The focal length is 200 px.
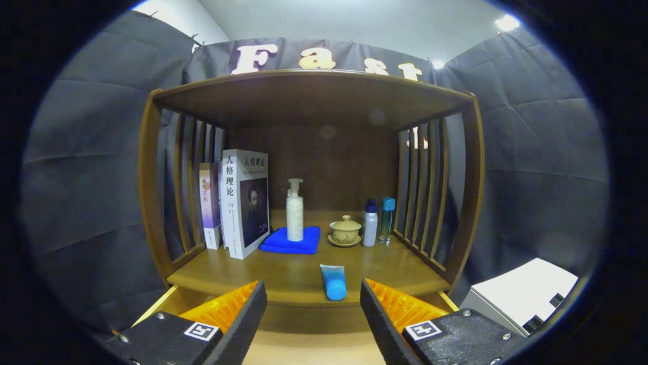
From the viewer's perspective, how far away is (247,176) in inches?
16.87

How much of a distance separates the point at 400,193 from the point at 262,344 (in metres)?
0.565

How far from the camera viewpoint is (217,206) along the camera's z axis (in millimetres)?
437

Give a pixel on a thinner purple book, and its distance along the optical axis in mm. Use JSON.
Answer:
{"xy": [209, 205], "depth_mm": 416}

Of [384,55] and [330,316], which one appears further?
[384,55]

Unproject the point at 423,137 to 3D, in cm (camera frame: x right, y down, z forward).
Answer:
(24.0, -12.9, 43.6)

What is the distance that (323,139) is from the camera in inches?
23.64

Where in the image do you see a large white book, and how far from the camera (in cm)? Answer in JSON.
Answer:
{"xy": [245, 202], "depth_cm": 42.0}

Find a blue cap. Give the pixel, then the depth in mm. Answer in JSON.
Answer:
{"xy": [389, 204], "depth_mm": 512}

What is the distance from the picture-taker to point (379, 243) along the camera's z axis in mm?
520

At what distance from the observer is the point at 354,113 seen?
1.427ft

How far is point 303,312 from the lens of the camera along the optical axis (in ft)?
1.165

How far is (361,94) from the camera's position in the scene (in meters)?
0.308

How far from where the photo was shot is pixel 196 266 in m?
0.325

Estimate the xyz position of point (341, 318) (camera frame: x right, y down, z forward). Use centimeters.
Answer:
(4.3, 33.1, 33.7)

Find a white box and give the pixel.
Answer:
(522, 295)

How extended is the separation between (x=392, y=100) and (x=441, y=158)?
161 millimetres

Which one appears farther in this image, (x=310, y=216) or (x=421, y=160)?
(x=310, y=216)

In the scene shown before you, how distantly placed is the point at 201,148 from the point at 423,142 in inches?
20.89

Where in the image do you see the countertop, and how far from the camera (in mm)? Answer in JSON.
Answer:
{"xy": [257, 273], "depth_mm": 339}

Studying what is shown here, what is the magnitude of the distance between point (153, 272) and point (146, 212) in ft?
2.505

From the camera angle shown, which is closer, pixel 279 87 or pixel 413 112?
pixel 279 87

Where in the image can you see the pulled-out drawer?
(307, 362)
